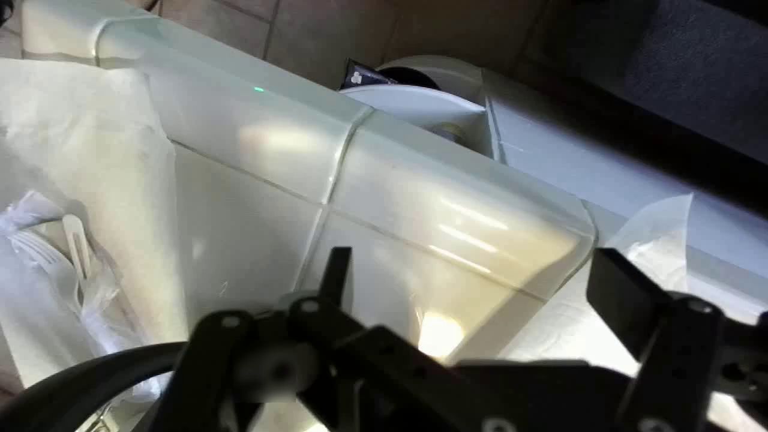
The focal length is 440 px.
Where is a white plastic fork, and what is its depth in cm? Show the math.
Location: (54, 263)
Endpoints: (23, 231), (76, 294)
Apparent span = √((76 − 23)² + (294 − 231)²) = 82 px
Physical span ≈ 5.7 cm
Depth = focal length × physical span / apparent span = 440 × 5.7 / 82 = 30.6 cm
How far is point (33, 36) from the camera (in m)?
0.259
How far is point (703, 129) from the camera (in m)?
0.507
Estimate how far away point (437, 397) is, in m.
0.076
